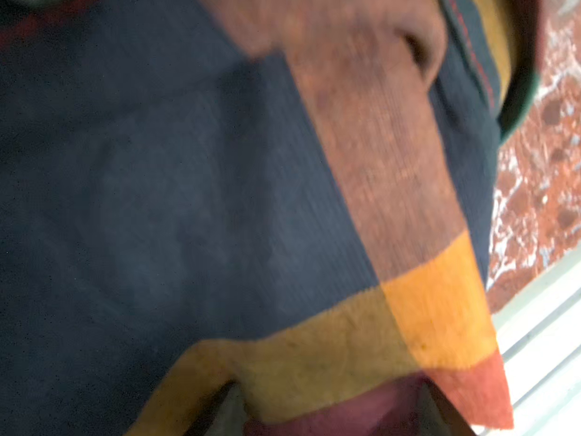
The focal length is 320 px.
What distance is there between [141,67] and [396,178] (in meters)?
0.056

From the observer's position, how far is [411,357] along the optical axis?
0.081 meters

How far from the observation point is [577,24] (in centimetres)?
10.1

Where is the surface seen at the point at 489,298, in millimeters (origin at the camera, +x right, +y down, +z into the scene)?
(80, 30, 119)

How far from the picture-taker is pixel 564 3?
9.8cm

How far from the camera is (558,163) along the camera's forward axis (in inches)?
4.40

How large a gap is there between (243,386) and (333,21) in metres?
0.084

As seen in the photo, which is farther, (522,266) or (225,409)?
(522,266)

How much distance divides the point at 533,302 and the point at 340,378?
0.101 metres

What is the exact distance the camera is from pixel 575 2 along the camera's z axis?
9.9 cm

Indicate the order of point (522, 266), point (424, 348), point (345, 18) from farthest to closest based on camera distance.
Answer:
point (522, 266)
point (424, 348)
point (345, 18)

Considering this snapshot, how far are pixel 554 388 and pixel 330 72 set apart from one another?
177 mm

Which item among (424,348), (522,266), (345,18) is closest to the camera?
(345,18)

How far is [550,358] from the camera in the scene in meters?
0.134

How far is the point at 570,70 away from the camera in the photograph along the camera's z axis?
4.09 inches

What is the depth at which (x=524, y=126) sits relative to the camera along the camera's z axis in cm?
10.5

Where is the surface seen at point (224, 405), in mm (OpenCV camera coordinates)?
(-16, 45, 85)

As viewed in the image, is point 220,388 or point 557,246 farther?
point 557,246

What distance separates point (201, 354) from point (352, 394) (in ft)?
0.136

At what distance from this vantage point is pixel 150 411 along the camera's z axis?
0.090 m

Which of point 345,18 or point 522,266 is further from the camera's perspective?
point 522,266

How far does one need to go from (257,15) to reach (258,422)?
9.5 centimetres

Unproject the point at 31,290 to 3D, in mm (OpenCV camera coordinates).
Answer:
(-58, 15, 80)
